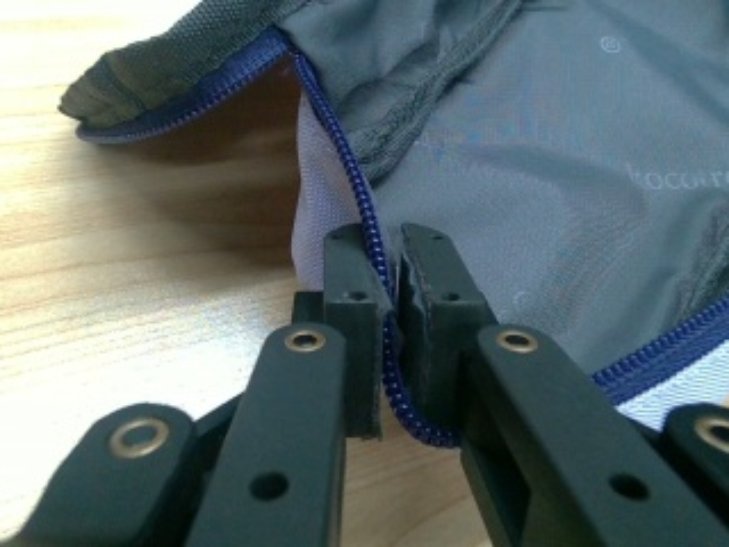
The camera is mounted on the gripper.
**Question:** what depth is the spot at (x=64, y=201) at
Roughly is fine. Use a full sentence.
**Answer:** Along the camera's viewing axis, the spot at (x=64, y=201) is 0.15 m out.

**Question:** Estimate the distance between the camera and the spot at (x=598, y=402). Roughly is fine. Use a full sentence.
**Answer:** The distance between the lens and the spot at (x=598, y=402) is 0.06 m.

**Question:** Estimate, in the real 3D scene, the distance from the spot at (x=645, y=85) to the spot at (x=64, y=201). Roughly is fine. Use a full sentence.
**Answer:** The actual distance between the spot at (x=645, y=85) and the spot at (x=64, y=201) is close to 0.23 m.

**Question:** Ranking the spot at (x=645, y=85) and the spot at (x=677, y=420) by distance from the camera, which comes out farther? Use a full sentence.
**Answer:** As for the spot at (x=645, y=85) and the spot at (x=677, y=420), the farther away is the spot at (x=645, y=85).

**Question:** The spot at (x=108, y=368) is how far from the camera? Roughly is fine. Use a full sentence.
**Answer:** Looking through the camera, the spot at (x=108, y=368) is about 0.13 m away.

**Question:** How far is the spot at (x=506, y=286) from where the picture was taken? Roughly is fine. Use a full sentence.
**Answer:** Seen from the camera, the spot at (x=506, y=286) lies at a depth of 0.17 m.

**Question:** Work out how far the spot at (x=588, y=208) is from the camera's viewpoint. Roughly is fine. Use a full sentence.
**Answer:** The spot at (x=588, y=208) lies at roughly 0.19 m from the camera.

